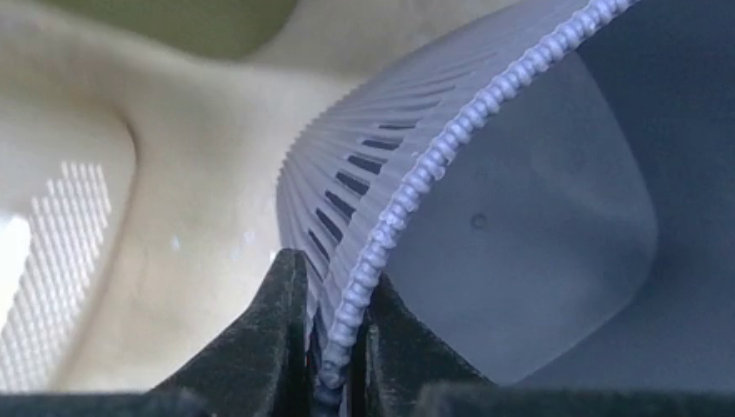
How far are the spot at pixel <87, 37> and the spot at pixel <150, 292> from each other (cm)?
Approximately 19.2 cm.

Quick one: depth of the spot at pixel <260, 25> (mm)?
I'd estimate 452 mm.

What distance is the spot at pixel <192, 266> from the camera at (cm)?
About 50.0 cm from the camera.

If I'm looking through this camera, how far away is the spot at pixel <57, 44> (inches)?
20.5 in or so.

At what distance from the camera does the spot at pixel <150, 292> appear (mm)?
I'd say 505 mm.

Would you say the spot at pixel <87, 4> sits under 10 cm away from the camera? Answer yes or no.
no

